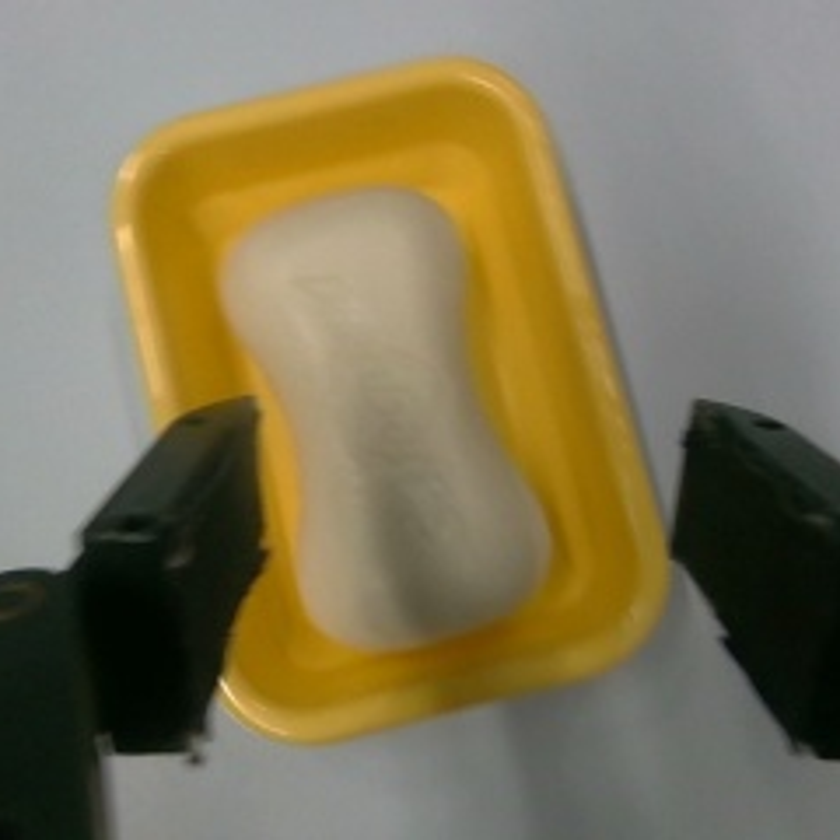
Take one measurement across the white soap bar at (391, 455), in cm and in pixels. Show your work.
Actual size ≈ 8.8 cm
Edges: (315, 201), (445, 633)
Size in pixels = √((445 - 315)² + (633 - 201)²) = 451 px
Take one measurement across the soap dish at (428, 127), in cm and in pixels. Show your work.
Actual size ≈ 12.7 cm
Edges: (312, 90), (465, 705)
Size in pixels = √((465 - 312)² + (705 - 90)²) = 634 px
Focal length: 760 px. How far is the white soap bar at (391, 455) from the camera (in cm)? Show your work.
Depth = focal length × actual size / size in pixels = 760 × 8.8 / 451 = 14.8 cm
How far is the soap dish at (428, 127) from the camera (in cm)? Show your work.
Depth = focal length × actual size / size in pixels = 760 × 12.7 / 634 = 15.2 cm
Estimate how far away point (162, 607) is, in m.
0.069
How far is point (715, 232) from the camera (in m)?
0.193
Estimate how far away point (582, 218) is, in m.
0.193
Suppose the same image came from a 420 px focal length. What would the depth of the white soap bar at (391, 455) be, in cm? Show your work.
Depth = focal length × actual size / size in pixels = 420 × 8.8 / 451 = 8.2 cm
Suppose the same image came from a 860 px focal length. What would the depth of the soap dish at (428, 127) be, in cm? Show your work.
Depth = focal length × actual size / size in pixels = 860 × 12.7 / 634 = 17.2 cm
